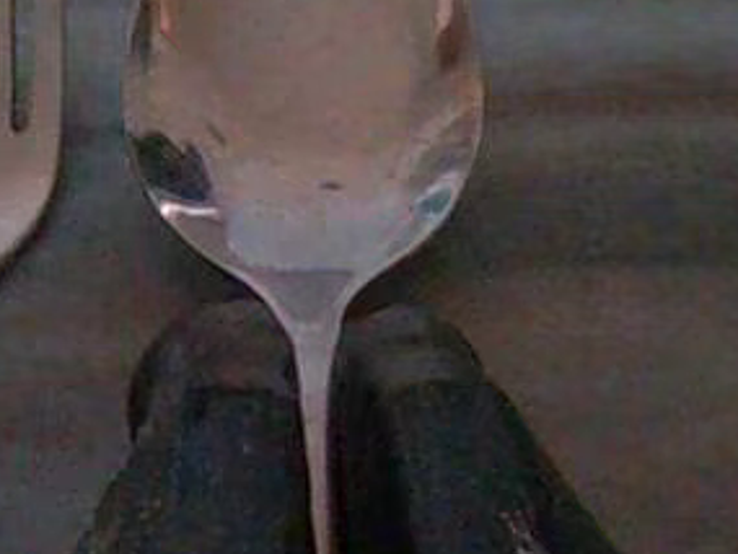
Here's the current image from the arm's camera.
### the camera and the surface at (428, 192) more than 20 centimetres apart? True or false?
false

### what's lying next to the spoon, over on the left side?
part of a fork is to the left of the spoon.

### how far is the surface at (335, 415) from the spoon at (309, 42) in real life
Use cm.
4.6 centimetres

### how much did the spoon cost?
i can't tell the spoon's price from a photo.

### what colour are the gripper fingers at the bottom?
black or dark grey

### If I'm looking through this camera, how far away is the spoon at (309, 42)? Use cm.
12.1 centimetres

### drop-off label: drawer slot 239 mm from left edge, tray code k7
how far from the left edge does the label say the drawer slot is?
239 mm

